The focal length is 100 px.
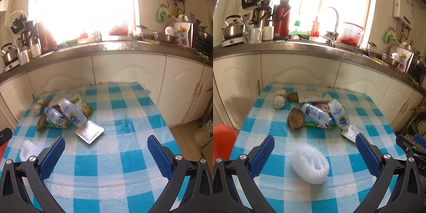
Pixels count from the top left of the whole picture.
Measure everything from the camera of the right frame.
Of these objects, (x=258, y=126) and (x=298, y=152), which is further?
(x=258, y=126)

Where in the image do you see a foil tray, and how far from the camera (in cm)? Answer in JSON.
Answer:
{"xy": [350, 133], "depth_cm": 30.2}

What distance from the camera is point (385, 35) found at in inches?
29.32

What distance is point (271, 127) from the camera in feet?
0.887

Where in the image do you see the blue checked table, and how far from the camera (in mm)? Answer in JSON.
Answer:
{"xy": [277, 128], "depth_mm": 274}

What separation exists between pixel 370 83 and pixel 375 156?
1.946ft

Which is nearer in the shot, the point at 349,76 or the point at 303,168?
the point at 303,168

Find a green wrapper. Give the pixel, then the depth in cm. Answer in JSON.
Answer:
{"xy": [316, 125], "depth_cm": 30.2}

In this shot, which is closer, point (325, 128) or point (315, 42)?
point (325, 128)

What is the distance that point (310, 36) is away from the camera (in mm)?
774

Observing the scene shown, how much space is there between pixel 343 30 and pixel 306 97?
830 millimetres

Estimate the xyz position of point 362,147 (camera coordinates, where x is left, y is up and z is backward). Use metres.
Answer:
(-0.047, -0.044, -0.095)

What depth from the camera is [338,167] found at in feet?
0.703

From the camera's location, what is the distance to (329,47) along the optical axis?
41.4 cm

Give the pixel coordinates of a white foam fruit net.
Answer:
(310,164)

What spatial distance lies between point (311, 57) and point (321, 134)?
0.353 meters

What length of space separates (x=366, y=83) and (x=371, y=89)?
6.5cm

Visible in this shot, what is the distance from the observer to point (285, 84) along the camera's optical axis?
0.489 metres

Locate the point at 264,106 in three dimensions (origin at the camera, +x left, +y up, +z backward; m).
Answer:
(0.206, 0.002, -0.335)

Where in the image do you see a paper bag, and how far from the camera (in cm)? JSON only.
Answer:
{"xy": [314, 96], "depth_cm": 39.1}

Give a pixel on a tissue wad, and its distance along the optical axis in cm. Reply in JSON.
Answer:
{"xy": [279, 100], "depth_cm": 32.9}

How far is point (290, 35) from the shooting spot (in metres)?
0.735

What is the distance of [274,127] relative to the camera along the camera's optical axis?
0.273 meters
